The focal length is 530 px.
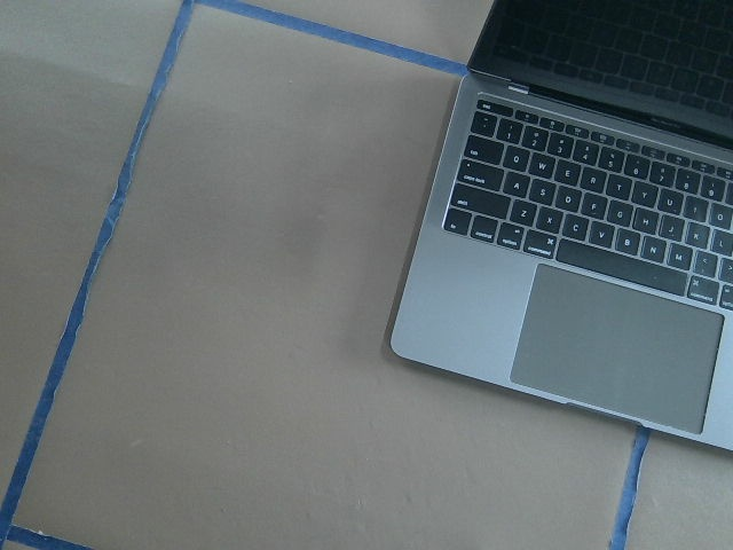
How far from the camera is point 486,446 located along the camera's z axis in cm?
36.4

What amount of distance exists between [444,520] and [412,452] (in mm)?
49

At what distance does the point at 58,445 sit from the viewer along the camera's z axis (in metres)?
0.357

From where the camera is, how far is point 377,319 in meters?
0.373

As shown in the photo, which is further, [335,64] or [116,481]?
[335,64]

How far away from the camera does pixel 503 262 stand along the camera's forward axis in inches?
14.80

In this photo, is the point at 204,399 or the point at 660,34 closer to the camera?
the point at 204,399

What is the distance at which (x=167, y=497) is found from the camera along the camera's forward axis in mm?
354

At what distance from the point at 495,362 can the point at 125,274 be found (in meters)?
0.264

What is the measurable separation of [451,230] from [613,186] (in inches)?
4.81

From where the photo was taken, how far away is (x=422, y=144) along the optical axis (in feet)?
1.280

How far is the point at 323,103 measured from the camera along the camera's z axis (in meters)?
0.392

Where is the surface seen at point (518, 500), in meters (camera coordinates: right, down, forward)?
(0.102, 0.150, 0.360)

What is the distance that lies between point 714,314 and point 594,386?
101 millimetres

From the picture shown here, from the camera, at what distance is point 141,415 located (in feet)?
1.183

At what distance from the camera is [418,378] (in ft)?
1.209

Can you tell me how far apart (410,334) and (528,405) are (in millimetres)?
95

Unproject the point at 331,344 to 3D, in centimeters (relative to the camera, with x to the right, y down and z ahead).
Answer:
(-2.5, 4.6, 37.0)

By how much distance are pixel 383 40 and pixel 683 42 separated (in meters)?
0.220

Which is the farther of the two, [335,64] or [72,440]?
[335,64]

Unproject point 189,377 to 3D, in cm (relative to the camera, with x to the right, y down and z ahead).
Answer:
(-12.1, 6.8, 36.5)
